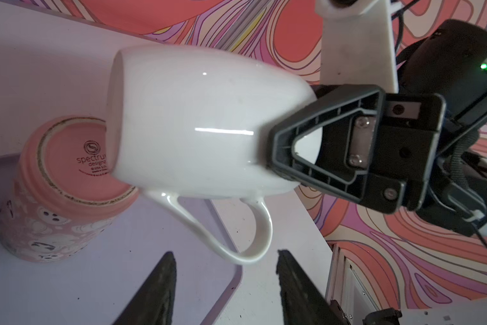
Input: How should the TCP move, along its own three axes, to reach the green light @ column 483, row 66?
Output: Right 7.2 inches, up 2.5 inches, forward 3.7 inches
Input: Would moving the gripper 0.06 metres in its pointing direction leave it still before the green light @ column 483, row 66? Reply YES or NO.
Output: YES
